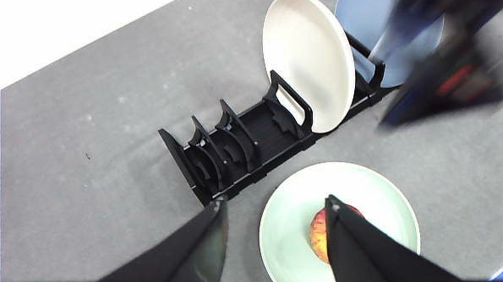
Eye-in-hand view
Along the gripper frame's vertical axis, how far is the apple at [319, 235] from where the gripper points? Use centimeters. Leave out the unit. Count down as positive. 20.4
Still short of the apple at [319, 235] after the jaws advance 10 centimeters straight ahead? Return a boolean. true
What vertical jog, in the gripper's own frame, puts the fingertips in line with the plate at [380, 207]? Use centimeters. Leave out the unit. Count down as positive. 20.6
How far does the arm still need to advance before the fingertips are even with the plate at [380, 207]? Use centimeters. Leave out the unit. 33.6
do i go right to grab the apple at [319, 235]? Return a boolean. true
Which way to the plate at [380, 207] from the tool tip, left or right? right
